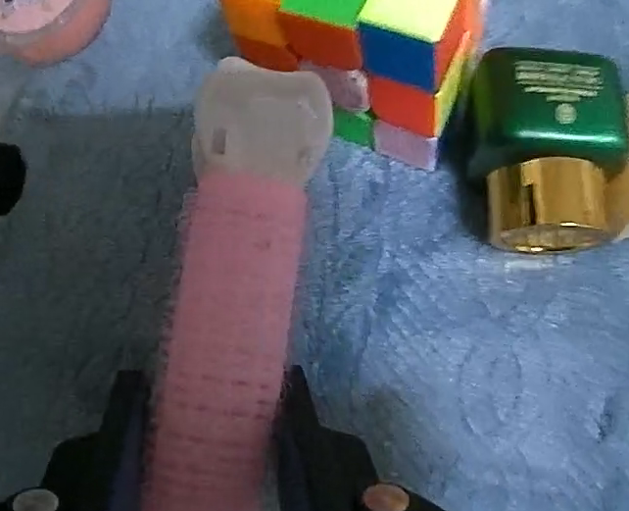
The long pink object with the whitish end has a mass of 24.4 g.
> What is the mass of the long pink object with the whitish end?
The long pink object has a mass of 24.4 g.
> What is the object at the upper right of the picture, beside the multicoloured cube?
It is a shiny green container with a gold-coloured end and small pale lettering.
> Distance between the scrambled puzzle cube near (362, 8) and the point near (545, 140) please
[centimetres]
around 4.7 centimeters
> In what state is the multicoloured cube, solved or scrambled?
Scrambled
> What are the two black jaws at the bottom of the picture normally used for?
They are normally used for gripping and holding objects.
